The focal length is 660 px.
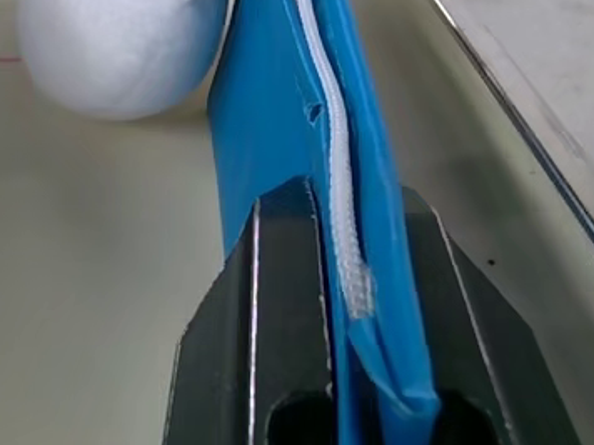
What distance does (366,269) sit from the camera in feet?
0.228

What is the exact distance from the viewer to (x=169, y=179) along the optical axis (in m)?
0.194

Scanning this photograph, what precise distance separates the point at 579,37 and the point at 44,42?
19.0cm

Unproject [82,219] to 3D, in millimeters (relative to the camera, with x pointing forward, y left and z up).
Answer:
(184, 61, 1)

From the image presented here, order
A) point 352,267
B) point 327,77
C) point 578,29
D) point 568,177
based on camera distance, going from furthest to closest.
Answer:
point 578,29
point 568,177
point 327,77
point 352,267

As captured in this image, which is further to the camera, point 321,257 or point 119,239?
point 119,239

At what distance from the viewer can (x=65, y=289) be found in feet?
0.553

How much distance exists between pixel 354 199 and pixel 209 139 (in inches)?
5.26

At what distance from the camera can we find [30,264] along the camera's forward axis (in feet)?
0.571

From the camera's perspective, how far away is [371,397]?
0.063 m

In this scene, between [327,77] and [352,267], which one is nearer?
[352,267]

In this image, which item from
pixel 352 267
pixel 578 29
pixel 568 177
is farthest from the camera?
pixel 578 29

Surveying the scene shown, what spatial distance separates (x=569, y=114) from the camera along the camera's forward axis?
212 mm

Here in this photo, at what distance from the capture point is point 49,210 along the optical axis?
0.611 ft

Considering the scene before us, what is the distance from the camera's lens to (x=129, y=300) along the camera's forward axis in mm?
166

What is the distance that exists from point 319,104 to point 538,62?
169 millimetres

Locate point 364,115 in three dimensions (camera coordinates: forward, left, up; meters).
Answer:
(0.083, -0.009, 0.014)

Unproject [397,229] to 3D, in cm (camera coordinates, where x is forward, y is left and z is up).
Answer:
(7.0, -1.1, -0.1)

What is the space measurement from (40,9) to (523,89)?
0.470 feet

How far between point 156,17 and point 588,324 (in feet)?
0.437

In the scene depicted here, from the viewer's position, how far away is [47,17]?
0.179 meters

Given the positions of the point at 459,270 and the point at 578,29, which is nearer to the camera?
the point at 459,270

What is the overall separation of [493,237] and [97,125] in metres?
0.127
